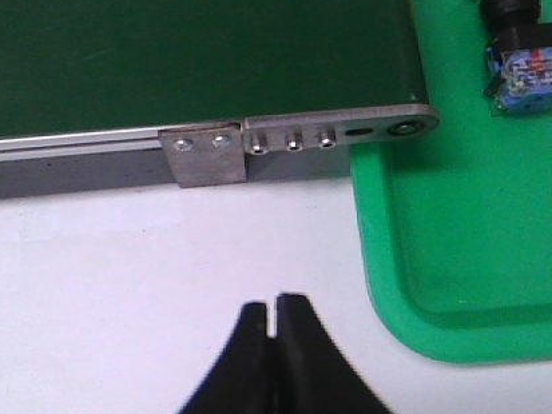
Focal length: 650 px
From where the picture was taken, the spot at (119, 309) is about 296 mm away.
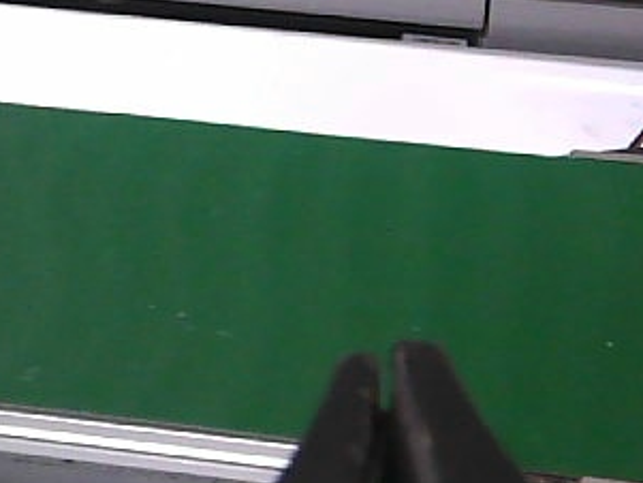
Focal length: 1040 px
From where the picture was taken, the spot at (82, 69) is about 535 mm away.
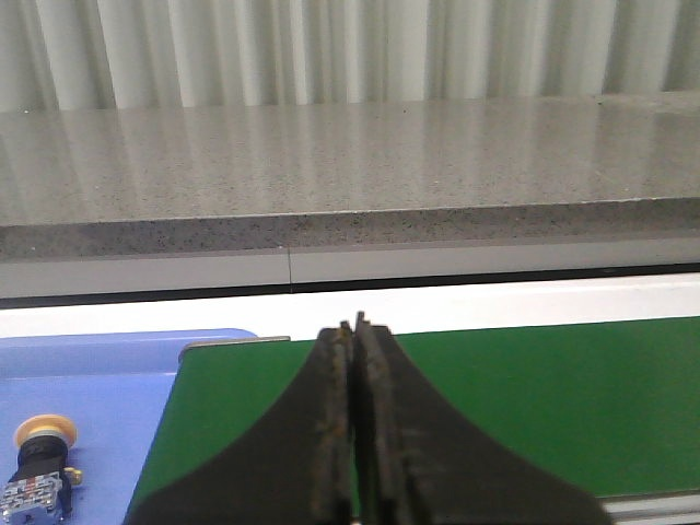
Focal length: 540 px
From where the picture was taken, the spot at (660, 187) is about 594 mm away.
